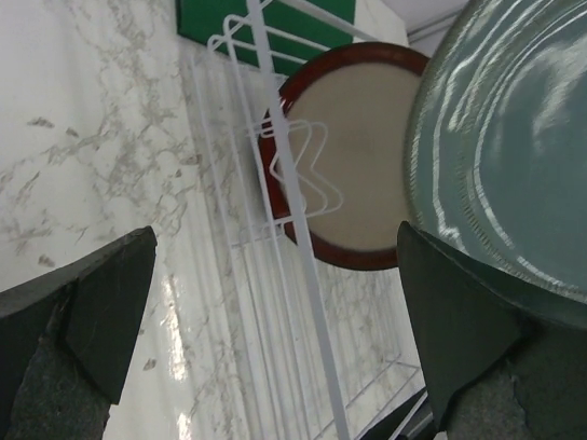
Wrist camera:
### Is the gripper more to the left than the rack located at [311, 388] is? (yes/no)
yes

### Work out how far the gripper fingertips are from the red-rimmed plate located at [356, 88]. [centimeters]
27.6

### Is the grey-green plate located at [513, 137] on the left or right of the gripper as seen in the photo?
right

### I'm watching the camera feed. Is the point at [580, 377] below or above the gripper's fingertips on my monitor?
below

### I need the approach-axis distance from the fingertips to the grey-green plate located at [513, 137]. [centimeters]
6.2

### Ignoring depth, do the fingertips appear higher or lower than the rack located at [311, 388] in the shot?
higher

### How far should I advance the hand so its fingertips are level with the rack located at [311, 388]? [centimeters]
3.1

